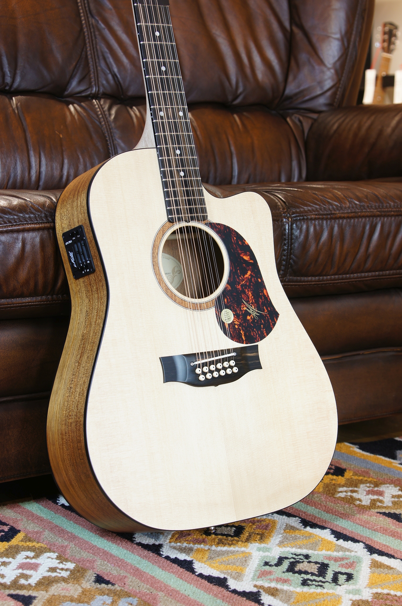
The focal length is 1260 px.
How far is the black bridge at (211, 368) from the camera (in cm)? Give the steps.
Opposite edges: (163, 374), (260, 361)
True size ≈ 13.0 cm
Size in pixels = √((260 - 163)² + (374 - 361)²) = 98 px
Depth = focal length × true size / size in pixels = 1260 × 13.0 / 98 = 167.1 cm
